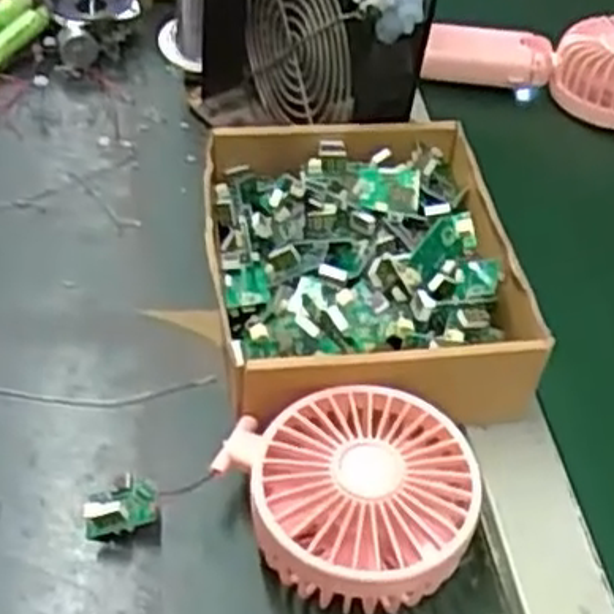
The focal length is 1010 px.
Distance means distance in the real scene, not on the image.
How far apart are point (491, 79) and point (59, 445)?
14.99 inches

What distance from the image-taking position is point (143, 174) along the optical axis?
564 millimetres

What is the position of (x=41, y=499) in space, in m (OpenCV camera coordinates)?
(-0.108, 0.078, 0.422)

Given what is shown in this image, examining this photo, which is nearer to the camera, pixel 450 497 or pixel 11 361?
pixel 450 497

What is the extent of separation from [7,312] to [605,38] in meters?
0.420

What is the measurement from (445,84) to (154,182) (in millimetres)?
219

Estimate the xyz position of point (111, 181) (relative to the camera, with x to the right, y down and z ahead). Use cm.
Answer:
(-10.6, -6.9, 55.6)

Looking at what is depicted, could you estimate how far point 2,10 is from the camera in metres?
0.619

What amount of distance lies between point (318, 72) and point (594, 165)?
237 mm

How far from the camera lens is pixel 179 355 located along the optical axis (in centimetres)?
47.7

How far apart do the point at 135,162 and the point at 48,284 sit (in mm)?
96

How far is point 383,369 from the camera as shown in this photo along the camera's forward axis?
41.9 centimetres

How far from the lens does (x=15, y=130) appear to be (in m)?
0.584

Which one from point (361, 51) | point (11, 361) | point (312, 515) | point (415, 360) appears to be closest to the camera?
point (312, 515)

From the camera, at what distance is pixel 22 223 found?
0.535 metres

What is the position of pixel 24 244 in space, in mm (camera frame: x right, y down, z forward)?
(-144, -32, 526)

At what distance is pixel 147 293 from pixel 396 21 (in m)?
0.181

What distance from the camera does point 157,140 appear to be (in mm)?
594

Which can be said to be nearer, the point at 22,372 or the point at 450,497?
the point at 450,497

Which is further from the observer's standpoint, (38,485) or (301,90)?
(301,90)

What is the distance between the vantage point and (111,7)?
0.635 metres

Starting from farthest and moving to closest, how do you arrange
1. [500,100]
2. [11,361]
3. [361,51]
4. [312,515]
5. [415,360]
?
[500,100], [361,51], [11,361], [415,360], [312,515]

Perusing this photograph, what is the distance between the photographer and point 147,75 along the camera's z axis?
0.635 metres
